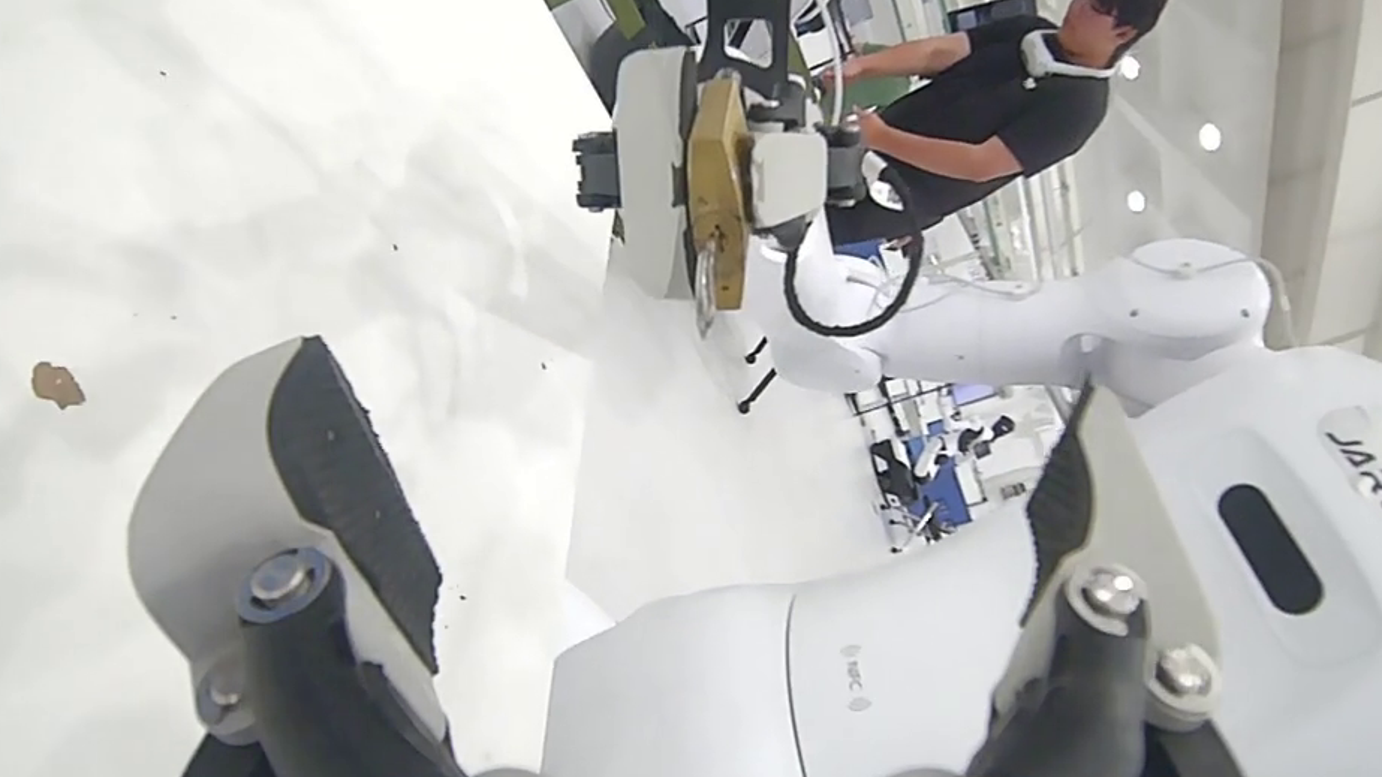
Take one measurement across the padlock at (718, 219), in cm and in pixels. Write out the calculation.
Physical span ~ 5.4 cm
Edges: (716, 78), (720, 310)
Apparent span = sqrt((720 - 716)**2 + (310 - 78)**2) = 232 px
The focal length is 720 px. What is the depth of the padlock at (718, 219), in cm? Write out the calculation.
Distance from the camera = focal length * physical span / apparent span = 720 * 5.4 / 232 = 16.8 cm
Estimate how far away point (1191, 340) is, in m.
0.503
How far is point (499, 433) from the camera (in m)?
0.377
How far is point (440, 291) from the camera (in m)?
0.369
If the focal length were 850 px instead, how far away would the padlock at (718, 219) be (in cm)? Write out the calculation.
Distance from the camera = focal length * physical span / apparent span = 850 * 5.4 / 232 = 19.8 cm
